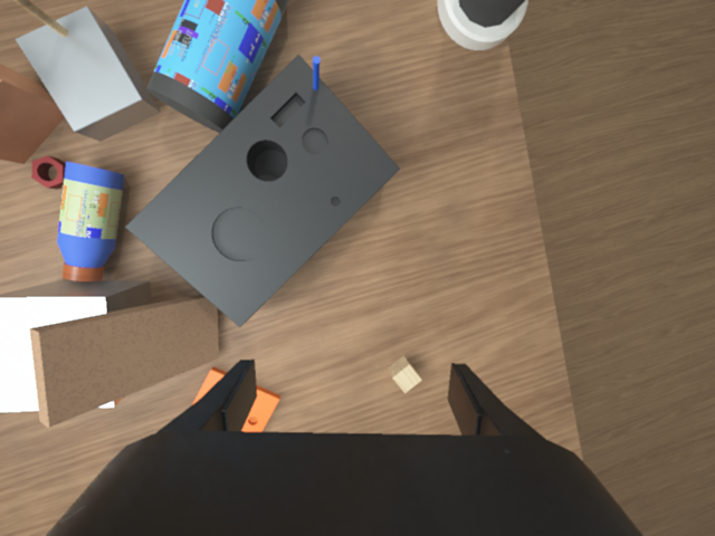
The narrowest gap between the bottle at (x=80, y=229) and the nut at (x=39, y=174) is 1.1 centimeters.
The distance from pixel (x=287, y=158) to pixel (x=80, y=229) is 19.4 centimeters.
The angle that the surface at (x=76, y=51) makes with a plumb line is 90°.
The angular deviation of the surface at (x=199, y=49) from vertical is 86°.
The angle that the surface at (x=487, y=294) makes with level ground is 0°.
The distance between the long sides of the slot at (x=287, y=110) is 1.1 centimeters.
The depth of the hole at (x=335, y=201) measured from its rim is 0.4 centimeters.
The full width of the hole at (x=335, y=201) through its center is 0.8 centimeters.
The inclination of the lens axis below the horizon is 79°.
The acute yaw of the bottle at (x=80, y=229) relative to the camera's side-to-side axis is 78°.
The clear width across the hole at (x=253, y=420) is 1.1 centimeters.
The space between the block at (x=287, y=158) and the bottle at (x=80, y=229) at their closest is 3.3 centimeters.
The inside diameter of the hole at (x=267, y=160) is 3.4 centimeters.
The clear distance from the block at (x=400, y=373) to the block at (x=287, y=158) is 16.1 centimeters.
